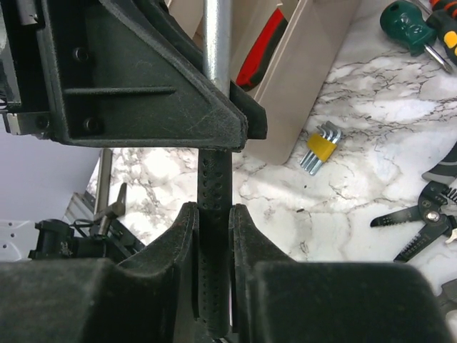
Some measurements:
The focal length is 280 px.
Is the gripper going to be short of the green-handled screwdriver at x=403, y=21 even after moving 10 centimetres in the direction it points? Yes
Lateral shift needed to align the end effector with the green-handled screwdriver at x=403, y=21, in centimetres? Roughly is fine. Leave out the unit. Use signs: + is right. +18
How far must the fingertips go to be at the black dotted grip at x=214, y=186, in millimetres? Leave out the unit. 23
